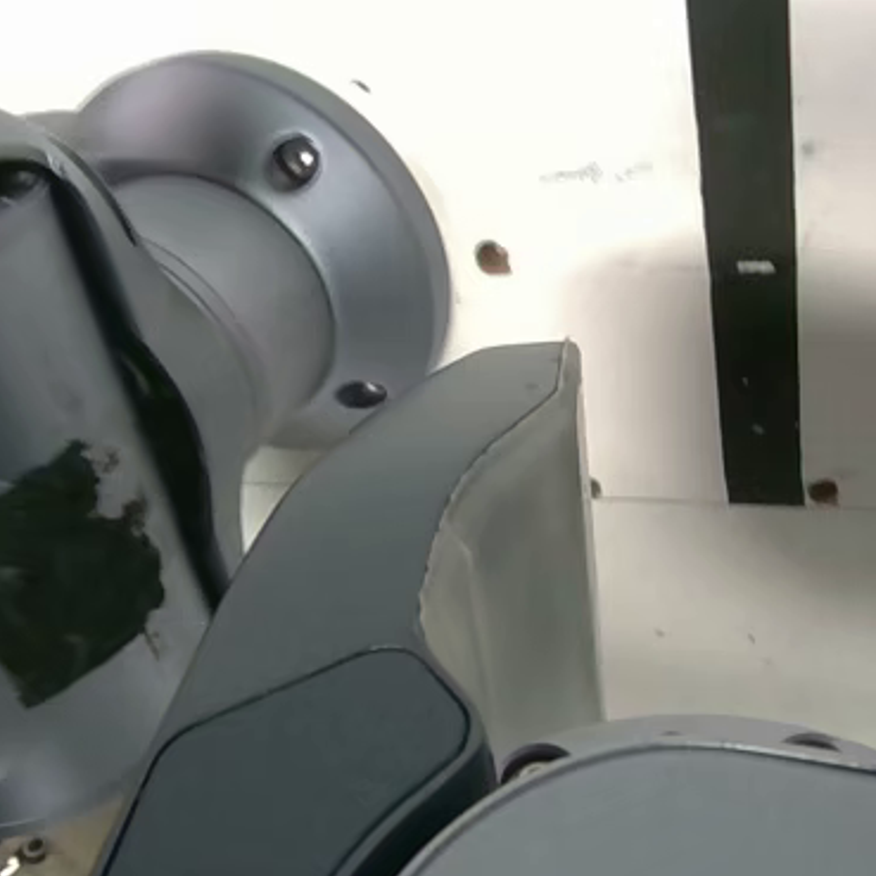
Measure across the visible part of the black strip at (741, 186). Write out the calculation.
True size ≈ 2.0 cm
Endpoints: (700, 190), (793, 183)
Size in the image = √((793 - 700)² + (190 - 183)²) = 93 px
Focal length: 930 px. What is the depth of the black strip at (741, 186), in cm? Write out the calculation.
Distance from the camera = focal length · true size / size in the image = 930 · 2.0 / 93 = 20.0 cm
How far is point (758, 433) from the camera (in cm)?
23.6
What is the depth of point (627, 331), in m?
0.228
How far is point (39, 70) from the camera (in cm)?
22.6
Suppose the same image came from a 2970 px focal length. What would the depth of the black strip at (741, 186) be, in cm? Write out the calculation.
Distance from the camera = focal length · true size / size in the image = 2970 · 2.0 / 93 = 63.9 cm
